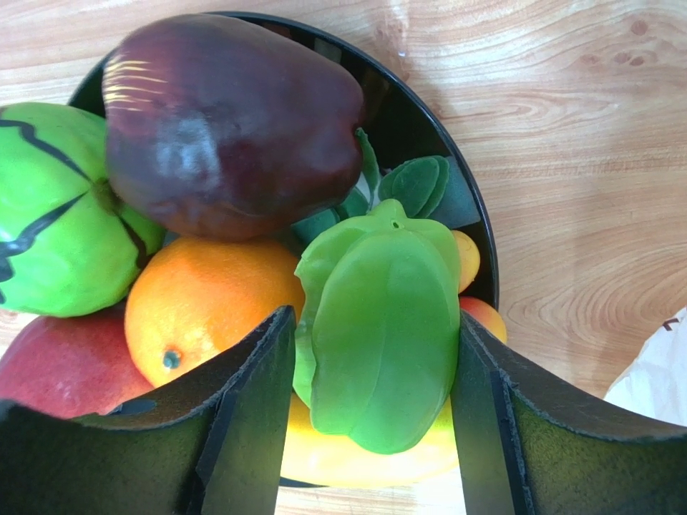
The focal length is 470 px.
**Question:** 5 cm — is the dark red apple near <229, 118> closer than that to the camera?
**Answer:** no

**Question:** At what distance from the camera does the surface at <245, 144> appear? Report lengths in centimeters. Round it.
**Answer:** 13 cm

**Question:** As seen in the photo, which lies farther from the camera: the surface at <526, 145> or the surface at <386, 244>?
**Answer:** the surface at <526, 145>

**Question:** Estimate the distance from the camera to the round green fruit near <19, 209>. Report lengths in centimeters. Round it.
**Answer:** 16 cm

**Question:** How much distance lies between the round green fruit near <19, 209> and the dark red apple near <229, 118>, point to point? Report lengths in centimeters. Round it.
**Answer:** 8 cm

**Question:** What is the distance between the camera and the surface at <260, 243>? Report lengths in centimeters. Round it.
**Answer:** 18 cm

